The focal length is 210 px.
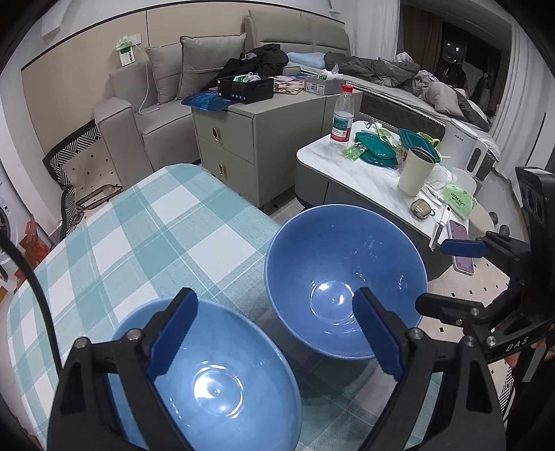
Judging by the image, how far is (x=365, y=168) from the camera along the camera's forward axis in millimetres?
603

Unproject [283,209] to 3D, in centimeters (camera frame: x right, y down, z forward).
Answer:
(3.3, -9.9, 97.3)

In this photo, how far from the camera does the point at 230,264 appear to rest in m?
0.29

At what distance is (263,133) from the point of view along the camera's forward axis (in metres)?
0.59

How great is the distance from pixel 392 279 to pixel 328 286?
0.08 metres

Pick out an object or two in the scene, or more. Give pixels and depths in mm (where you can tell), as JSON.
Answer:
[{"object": "single blue bowl", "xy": [347, 288], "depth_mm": 248}, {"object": "grey cabinet", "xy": [250, 139], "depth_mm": 607}, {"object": "white side table", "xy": [375, 173], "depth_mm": 587}, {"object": "cup", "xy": [415, 170], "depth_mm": 460}, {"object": "water bottle", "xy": [342, 116]}]

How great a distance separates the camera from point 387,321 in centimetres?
7.6

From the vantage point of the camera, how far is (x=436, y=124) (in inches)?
35.76

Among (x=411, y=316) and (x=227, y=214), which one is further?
(x=227, y=214)

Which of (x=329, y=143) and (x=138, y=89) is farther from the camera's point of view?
(x=138, y=89)

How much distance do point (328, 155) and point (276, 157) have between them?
0.588ft

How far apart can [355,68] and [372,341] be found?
80.72 inches

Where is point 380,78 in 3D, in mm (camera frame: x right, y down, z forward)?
(890, -1306, 1317)

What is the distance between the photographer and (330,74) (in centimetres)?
66.2

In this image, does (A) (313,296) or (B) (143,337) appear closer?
(B) (143,337)

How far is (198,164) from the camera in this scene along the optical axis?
1176 millimetres

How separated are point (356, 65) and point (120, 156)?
1971 millimetres

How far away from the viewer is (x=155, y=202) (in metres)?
0.36
